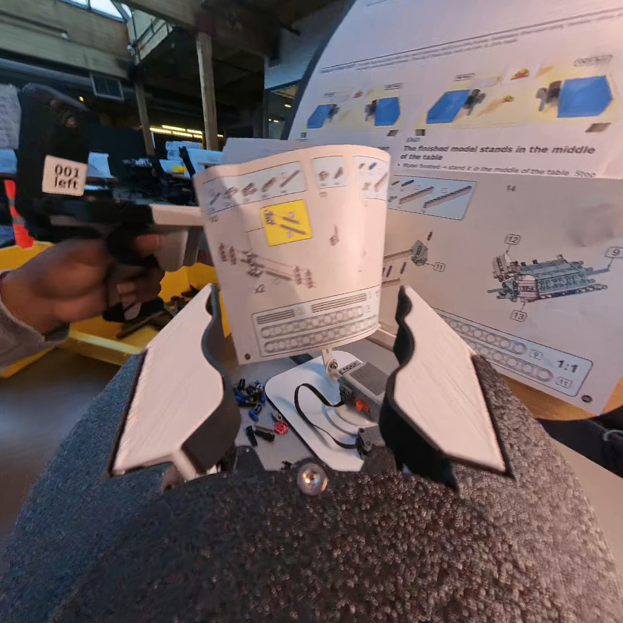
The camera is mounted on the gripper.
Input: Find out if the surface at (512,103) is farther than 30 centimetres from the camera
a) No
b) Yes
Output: a)
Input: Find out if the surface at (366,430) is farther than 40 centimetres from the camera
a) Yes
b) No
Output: b)
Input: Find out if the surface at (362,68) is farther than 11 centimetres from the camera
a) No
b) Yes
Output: b)
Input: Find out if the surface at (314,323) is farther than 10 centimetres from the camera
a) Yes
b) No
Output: a)
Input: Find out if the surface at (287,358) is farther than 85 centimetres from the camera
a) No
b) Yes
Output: a)
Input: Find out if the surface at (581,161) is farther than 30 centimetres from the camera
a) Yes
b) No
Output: b)
